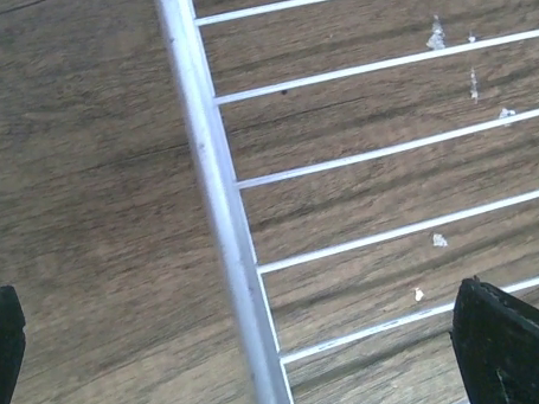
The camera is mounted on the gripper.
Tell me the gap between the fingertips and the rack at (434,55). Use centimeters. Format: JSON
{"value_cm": 15.3}
